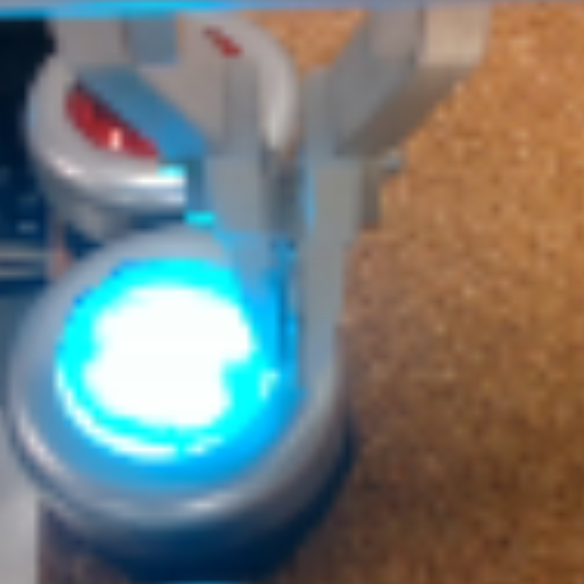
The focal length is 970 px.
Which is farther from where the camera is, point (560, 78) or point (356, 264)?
point (560, 78)

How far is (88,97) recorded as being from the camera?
0.768 ft

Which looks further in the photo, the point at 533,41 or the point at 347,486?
the point at 533,41

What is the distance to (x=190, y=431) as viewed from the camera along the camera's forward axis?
17.7 cm

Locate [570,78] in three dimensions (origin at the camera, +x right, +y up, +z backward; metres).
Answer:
(0.080, 0.062, -0.282)

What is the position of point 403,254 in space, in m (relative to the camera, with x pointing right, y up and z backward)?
(0.029, 0.010, -0.250)

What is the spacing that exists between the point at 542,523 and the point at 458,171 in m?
0.10

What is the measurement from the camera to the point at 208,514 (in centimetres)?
17.9

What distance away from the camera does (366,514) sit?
20.9cm

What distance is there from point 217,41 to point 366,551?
125 millimetres

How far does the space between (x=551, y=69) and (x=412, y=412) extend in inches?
4.79

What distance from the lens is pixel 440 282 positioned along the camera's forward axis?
24.4cm

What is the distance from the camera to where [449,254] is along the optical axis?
24.9 centimetres

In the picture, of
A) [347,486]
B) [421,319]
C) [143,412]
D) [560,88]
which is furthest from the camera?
[560,88]

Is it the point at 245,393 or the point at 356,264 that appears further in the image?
the point at 356,264

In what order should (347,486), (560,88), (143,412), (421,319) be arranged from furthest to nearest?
(560,88) > (421,319) > (347,486) > (143,412)

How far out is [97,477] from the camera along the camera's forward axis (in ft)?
0.59

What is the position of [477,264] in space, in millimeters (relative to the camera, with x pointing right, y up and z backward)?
(47, 7, -246)

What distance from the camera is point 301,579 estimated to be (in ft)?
0.66

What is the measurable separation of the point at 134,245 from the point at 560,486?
10.5 cm

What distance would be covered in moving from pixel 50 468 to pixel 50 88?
0.323 ft

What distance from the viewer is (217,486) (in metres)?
0.18

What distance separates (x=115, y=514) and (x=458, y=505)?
0.07m
